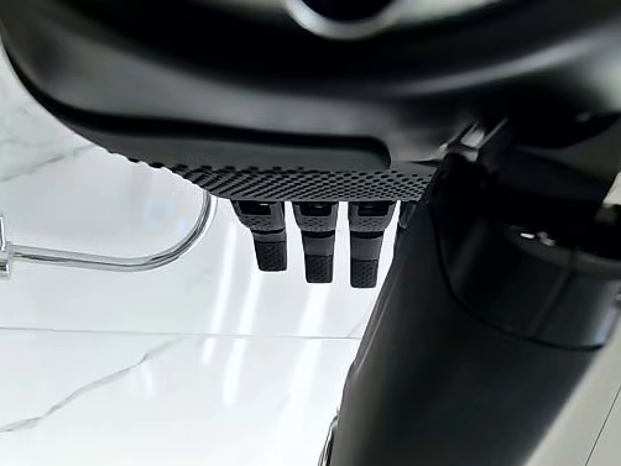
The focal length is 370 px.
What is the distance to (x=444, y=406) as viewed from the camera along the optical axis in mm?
69

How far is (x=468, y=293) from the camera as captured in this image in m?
0.06

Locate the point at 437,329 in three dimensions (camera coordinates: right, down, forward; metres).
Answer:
(0.023, 0.017, 0.064)

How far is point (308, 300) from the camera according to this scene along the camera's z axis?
0.74 m

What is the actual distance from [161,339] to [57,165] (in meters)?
0.29

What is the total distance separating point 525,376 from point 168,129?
7.7 centimetres

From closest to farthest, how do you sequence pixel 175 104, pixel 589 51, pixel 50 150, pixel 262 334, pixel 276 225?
pixel 589 51
pixel 175 104
pixel 276 225
pixel 50 150
pixel 262 334

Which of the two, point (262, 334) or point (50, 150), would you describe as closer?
point (50, 150)

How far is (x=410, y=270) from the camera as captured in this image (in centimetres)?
6.6

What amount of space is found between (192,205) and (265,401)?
408 mm

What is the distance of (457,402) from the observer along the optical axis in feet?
0.22

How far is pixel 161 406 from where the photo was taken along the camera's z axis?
2.141 feet

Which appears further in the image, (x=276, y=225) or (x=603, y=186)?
(x=276, y=225)

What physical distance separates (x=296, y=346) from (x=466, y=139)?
732 millimetres

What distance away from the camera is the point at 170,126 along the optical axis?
7.3cm

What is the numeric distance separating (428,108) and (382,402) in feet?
0.19

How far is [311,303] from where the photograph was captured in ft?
2.44

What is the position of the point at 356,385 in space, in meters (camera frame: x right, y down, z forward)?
(0.010, 0.034, 0.080)

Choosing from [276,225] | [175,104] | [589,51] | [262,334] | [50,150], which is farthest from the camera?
[262,334]

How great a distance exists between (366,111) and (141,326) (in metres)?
0.64

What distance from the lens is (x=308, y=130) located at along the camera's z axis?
0.07 m

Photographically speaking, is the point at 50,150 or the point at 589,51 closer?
the point at 589,51

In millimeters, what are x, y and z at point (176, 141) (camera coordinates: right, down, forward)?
(-25, -17, 77)
